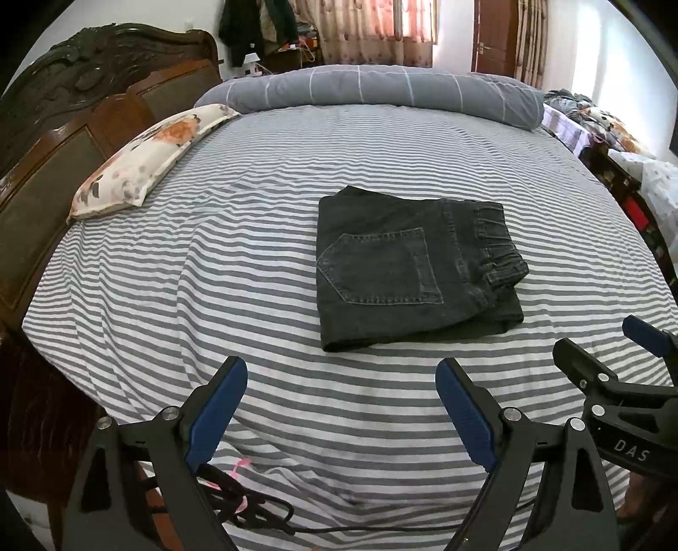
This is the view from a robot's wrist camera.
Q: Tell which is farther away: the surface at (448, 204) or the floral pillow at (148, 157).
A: It's the floral pillow at (148, 157).
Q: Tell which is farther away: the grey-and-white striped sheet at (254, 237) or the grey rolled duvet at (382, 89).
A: It's the grey rolled duvet.
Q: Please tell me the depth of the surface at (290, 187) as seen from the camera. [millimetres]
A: Approximately 443 millimetres.
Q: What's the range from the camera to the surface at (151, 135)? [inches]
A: 22.0 inches.
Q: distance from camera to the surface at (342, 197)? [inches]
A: About 15.4 inches from the camera.
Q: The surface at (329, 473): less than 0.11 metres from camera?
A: no
